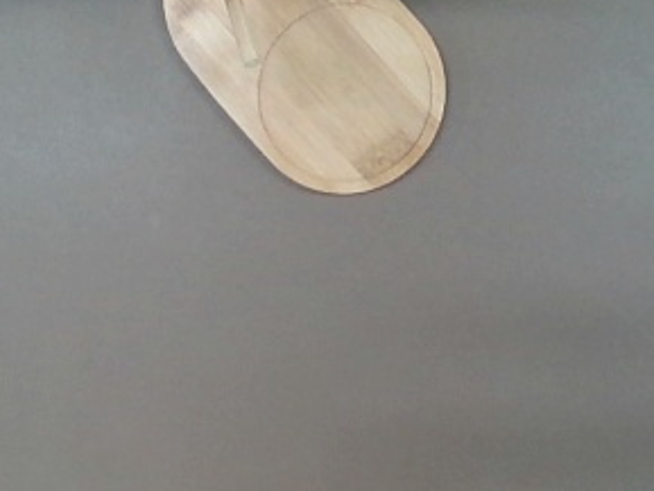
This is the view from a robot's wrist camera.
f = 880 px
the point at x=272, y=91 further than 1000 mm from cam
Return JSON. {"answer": false}
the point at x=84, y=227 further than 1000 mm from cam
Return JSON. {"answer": false}
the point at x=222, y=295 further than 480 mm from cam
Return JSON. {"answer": true}
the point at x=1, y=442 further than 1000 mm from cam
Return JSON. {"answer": false}
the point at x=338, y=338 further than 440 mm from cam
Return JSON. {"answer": true}
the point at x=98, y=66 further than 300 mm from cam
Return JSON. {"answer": true}
